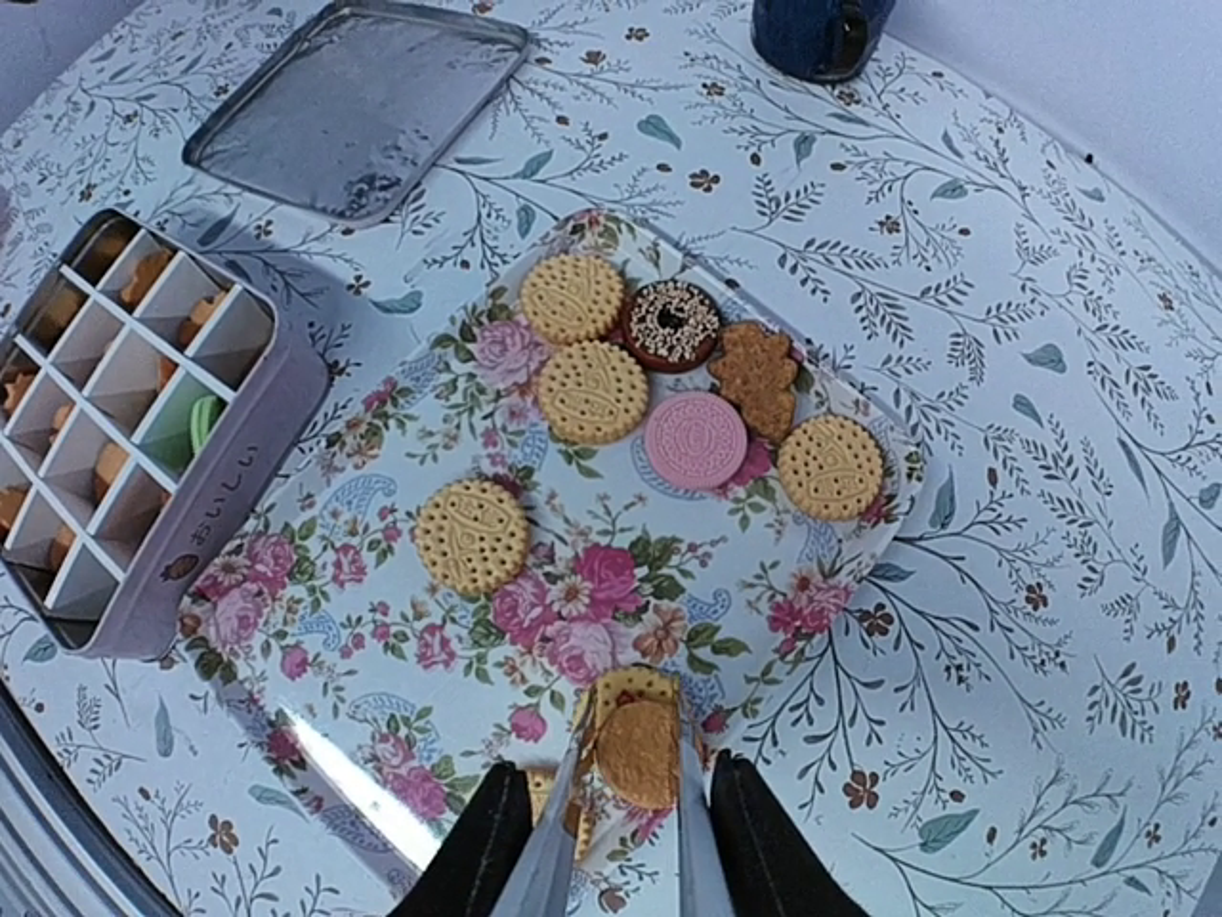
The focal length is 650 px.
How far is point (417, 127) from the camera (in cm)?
34.5
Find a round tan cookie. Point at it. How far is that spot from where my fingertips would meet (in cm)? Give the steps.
Where the fingertips would meet: pixel (622, 787), depth: about 9.3 cm
Round tan cookie: pixel (829, 457), depth: about 27.2 cm
Ahead = object depth - fingertip depth = 27.2 - 9.3 = 17.9 cm
Right of the fingertips: about 9.2 cm
Down from the fingertips: about -5.1 cm
Total distance = sqrt(ahead^2 + right^2 + down^2) = sqrt(17.9^2 + 9.2^2 + (-5.1)^2) = 20.8 cm
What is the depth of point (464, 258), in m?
0.318
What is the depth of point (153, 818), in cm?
22.7
